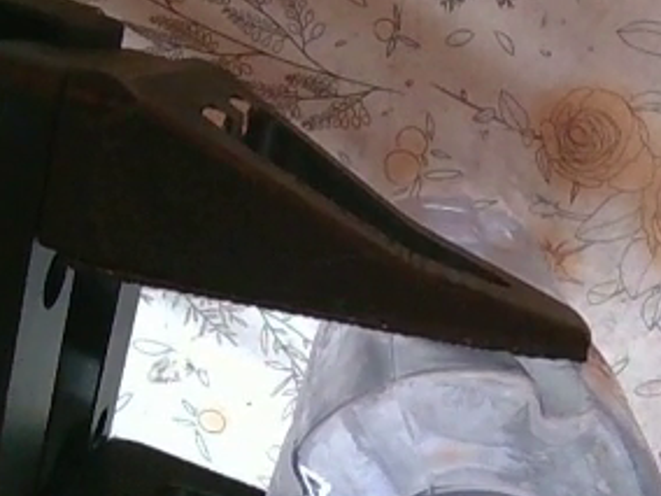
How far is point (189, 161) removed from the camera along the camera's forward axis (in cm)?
10.8

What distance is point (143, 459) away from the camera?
0.569 ft

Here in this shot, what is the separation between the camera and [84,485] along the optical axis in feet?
0.529

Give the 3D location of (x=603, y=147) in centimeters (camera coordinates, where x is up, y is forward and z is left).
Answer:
(2.8, 24.8, -7.6)

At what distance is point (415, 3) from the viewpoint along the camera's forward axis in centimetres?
24.7

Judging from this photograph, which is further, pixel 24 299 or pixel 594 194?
pixel 594 194

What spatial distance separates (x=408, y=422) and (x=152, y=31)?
17.4 centimetres

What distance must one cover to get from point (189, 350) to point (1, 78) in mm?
180

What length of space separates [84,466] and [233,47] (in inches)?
5.14

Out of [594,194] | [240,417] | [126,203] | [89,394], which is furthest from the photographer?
[240,417]

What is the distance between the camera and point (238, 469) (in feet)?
0.934

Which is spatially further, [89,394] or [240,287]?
[89,394]

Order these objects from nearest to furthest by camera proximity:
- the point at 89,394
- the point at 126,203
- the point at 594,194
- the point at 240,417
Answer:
1. the point at 126,203
2. the point at 89,394
3. the point at 594,194
4. the point at 240,417

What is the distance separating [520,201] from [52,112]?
17.2cm

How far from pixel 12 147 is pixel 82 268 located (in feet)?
0.050

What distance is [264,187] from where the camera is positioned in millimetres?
110

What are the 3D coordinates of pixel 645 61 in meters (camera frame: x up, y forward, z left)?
(0.050, 0.242, -0.085)

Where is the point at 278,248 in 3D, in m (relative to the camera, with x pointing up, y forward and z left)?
(0.000, 0.112, 0.006)

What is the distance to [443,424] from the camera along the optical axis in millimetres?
113

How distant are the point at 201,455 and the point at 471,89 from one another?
0.138 metres

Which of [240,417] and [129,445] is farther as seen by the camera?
[240,417]

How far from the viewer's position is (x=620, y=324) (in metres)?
0.258

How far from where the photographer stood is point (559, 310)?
0.130 metres
